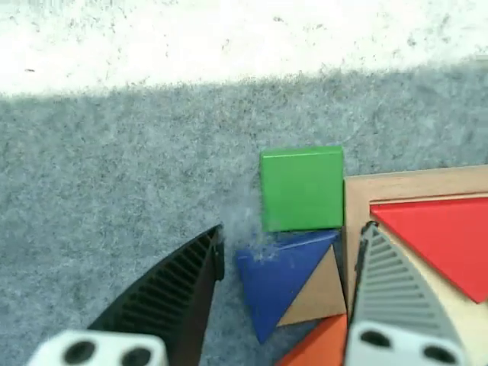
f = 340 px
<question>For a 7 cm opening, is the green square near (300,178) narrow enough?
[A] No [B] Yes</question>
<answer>B</answer>
